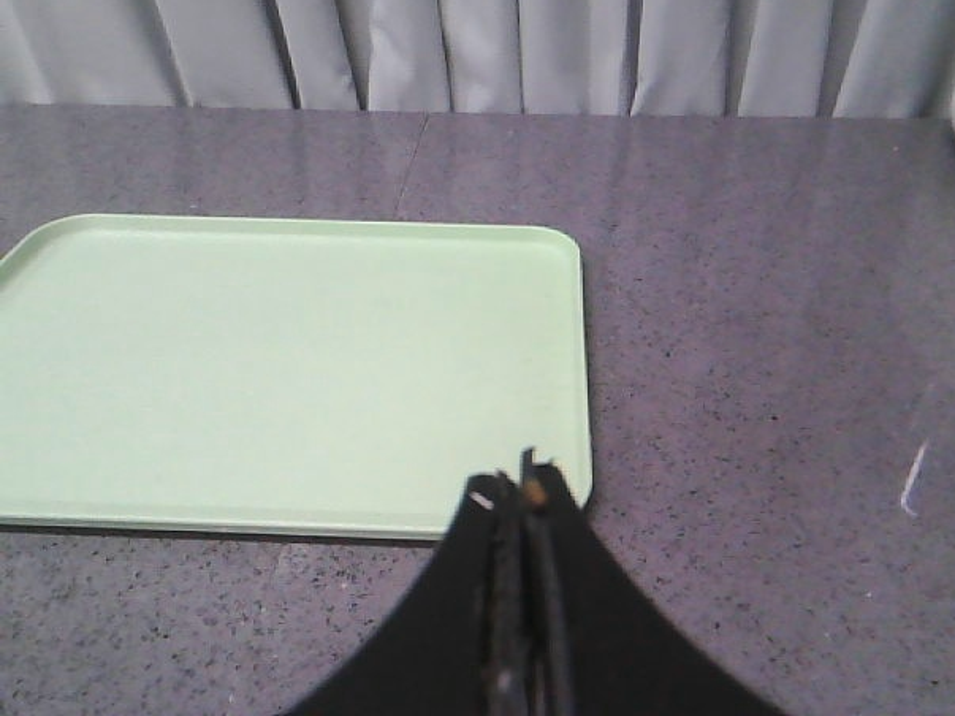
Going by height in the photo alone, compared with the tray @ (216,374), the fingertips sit lower.
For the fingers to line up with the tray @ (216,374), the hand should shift 16.3 cm to the left.
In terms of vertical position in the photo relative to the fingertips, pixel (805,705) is further down.
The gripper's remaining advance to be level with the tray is 29.5 cm.
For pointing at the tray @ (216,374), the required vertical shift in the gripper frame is down.
